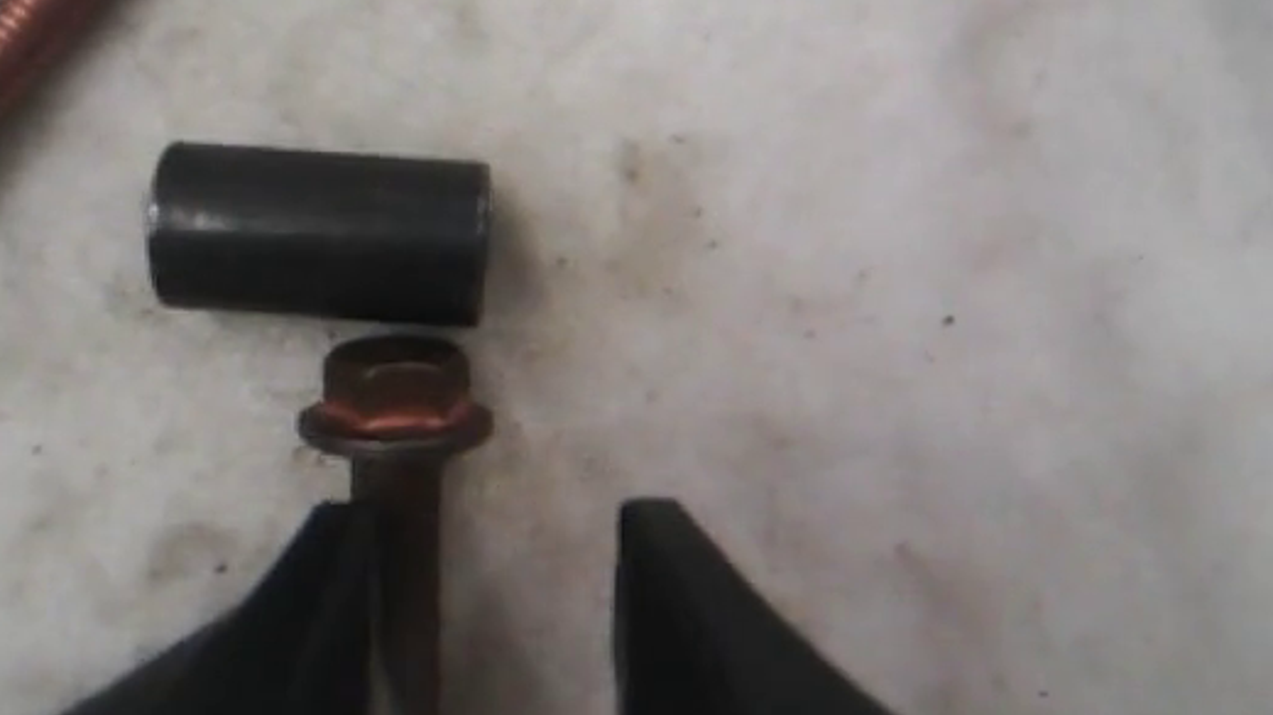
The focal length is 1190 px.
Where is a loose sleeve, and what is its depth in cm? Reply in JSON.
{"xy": [319, 233], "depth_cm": 11.9}
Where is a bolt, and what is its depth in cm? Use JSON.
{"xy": [402, 532], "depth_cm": 12.4}
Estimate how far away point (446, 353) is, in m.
0.125
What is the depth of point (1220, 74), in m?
0.132
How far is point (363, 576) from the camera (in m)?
0.101
